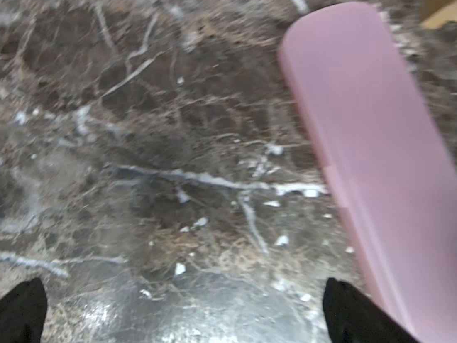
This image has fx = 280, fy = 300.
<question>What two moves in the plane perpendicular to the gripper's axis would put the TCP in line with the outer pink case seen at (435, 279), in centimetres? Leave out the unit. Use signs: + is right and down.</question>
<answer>+14.2, +5.4</answer>
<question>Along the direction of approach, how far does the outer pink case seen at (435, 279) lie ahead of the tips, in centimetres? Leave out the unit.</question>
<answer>4.6</answer>
